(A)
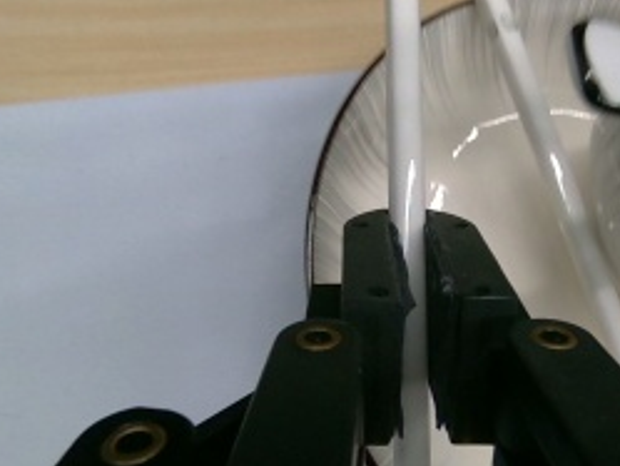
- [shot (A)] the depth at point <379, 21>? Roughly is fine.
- 9 inches.
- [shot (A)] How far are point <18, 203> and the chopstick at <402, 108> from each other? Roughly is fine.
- 4 inches.
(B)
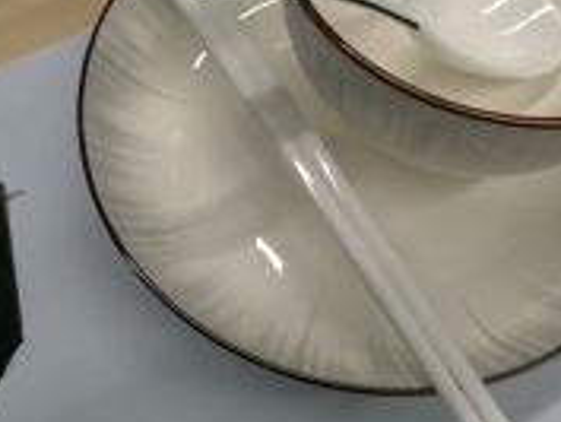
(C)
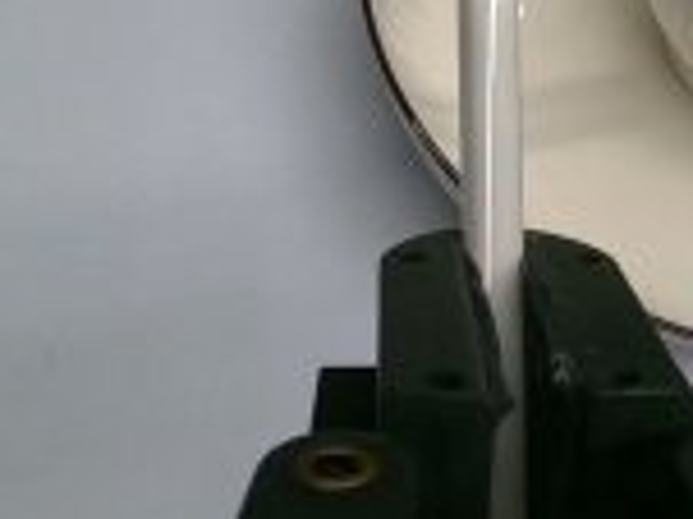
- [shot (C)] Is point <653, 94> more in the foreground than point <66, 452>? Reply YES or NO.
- NO.
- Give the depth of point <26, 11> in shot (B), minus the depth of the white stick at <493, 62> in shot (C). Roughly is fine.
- 7 inches.
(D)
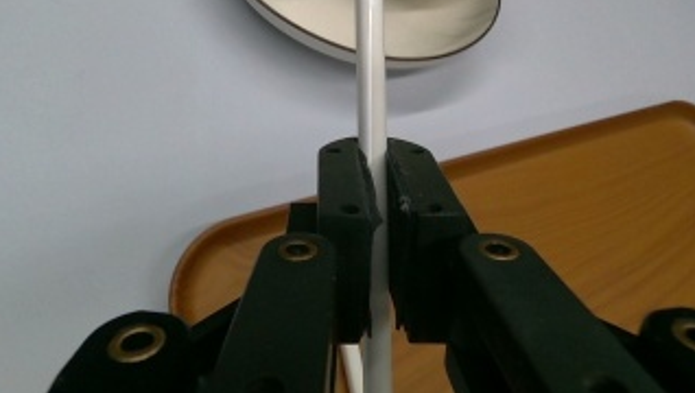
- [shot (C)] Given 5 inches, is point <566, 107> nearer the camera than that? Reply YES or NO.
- NO.
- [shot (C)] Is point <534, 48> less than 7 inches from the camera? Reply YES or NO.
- NO.
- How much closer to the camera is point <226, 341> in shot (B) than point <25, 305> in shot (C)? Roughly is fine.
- 1 inch.
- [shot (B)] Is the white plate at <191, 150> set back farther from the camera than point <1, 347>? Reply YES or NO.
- YES.
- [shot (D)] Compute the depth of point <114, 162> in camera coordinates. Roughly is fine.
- 8 inches.
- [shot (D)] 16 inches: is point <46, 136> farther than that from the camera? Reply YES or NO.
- NO.
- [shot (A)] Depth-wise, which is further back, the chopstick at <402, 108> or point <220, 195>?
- Point <220, 195>.
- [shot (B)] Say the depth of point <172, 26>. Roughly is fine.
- 9 inches.
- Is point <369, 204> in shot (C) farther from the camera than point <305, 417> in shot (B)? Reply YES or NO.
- YES.
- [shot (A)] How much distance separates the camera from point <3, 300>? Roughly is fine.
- 6 inches.
